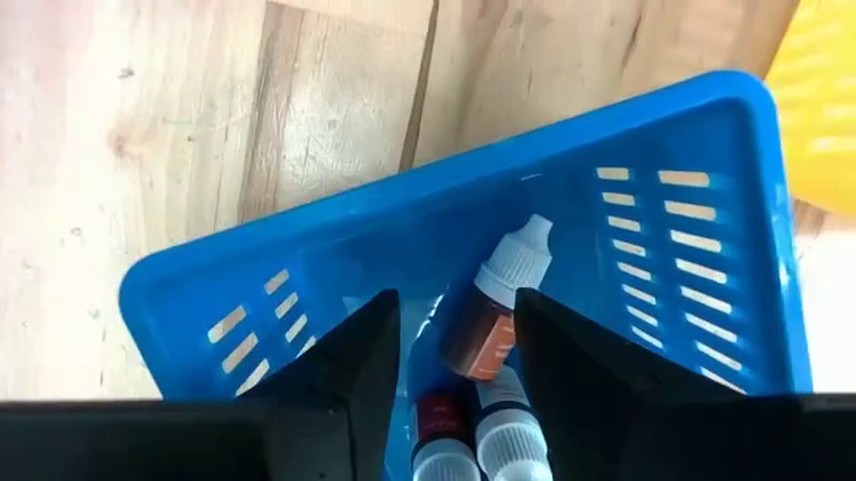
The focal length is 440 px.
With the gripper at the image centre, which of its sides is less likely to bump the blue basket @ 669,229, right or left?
Left

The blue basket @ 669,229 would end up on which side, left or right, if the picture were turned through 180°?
Left

